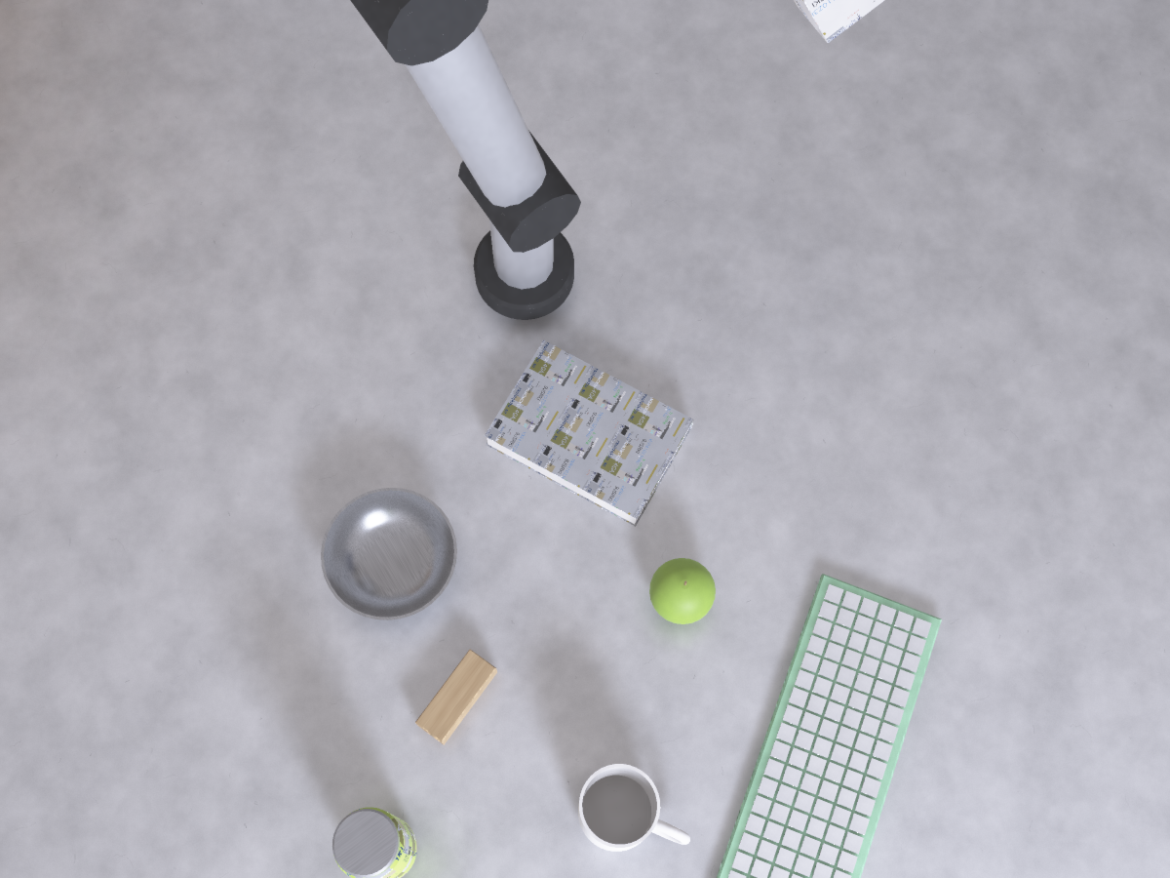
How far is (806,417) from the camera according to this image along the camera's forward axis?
1.510 m

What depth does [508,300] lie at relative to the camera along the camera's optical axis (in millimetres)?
1510

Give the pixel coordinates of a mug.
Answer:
(623, 809)

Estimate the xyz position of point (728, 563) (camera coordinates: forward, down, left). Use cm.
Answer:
(145.6, 13.1, -15.1)

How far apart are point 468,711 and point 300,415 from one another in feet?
1.216

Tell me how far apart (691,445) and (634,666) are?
9.77 inches

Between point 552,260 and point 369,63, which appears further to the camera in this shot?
point 369,63

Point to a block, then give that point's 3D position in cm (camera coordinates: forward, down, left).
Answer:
(456, 697), at (138.0, 25.7, 12.8)

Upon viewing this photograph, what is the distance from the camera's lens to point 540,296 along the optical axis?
151.3cm

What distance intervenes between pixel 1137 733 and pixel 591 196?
2.694 ft

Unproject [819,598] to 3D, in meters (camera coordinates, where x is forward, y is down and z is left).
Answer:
(1.432, 0.165, -0.243)

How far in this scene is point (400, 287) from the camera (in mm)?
1552

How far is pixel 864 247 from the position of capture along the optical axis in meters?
1.576

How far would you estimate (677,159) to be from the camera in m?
1.609

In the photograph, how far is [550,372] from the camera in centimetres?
148.9

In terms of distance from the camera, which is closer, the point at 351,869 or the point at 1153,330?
the point at 351,869

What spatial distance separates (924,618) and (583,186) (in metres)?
0.616

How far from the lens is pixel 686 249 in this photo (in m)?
1.572

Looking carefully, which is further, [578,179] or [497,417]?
[578,179]
